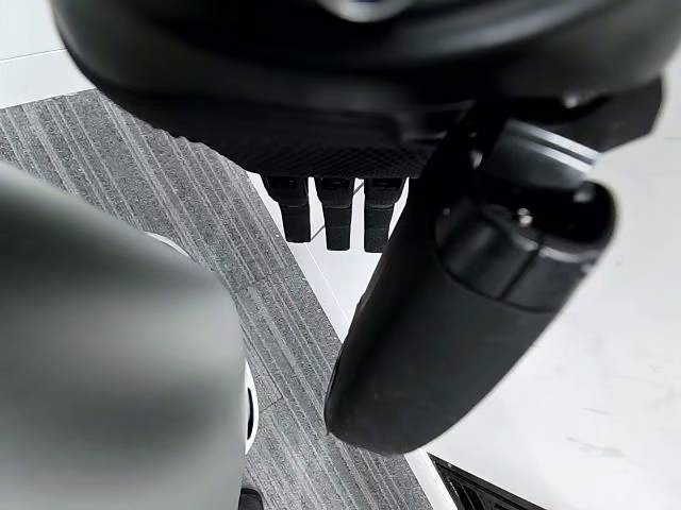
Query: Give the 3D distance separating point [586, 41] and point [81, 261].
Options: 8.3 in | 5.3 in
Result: 5.3 in
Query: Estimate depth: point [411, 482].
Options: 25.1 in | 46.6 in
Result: 25.1 in
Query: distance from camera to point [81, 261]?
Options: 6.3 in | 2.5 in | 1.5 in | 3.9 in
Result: 3.9 in
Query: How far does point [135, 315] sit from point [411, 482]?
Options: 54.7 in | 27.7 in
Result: 27.7 in
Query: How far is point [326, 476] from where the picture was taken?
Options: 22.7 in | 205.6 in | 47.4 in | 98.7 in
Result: 22.7 in
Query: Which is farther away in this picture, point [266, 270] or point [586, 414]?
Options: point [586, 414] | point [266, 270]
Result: point [266, 270]
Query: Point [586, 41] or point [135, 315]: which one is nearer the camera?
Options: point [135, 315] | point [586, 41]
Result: point [586, 41]
